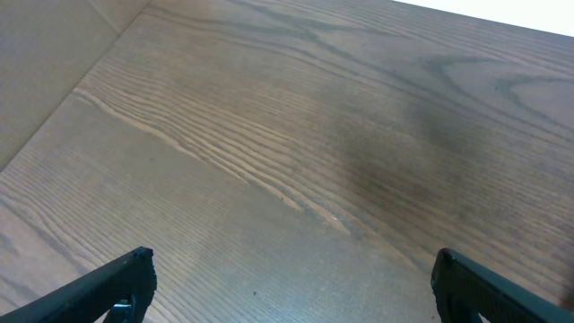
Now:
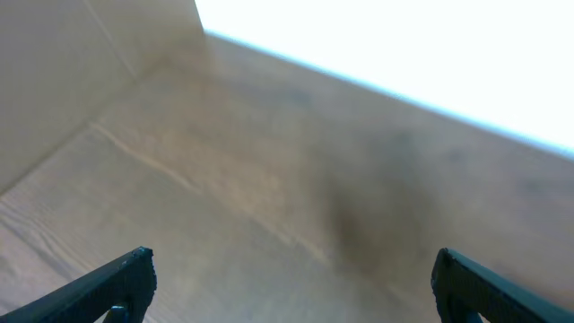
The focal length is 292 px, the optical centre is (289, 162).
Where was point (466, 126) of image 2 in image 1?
[530, 40]
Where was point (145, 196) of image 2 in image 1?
[136, 164]
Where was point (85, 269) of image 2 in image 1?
[82, 246]
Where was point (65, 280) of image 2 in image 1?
[63, 258]
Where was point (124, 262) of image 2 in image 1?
on the gripper
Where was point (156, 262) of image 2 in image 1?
[152, 236]
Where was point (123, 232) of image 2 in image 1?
[116, 206]
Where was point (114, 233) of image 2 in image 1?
[107, 207]
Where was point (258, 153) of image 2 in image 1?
[257, 104]
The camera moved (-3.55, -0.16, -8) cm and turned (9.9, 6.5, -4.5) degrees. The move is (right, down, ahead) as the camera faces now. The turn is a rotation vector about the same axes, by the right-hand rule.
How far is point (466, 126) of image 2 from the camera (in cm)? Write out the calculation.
Same point in image 1: (530, 40)
Lens distortion: small
With the camera's turn undone = (530, 40) rotated by (-9.9, -6.5, 4.5) degrees = (475, 118)
Parallax in x = 475 - 466 = 9 px, too small to triangulate
Depth by eye ≈ 49.8 cm
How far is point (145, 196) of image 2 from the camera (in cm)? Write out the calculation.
Same point in image 1: (136, 164)
Lens distortion: small
With the camera's turn undone = (136, 164) rotated by (-9.9, -6.5, 4.5) degrees = (87, 202)
Parallax in x = 87 - 145 = -58 px
Pixels from centre = 87 - 289 = -202 px
Depth = (focal length · move right - pixels from centre · move ahead) / parallax = (292 · (-3.55) - (-202) · (-8)) / (-58) = (-1036.6 - 1616) / (-58) = -2652.6 / (-58) = 45.7 cm
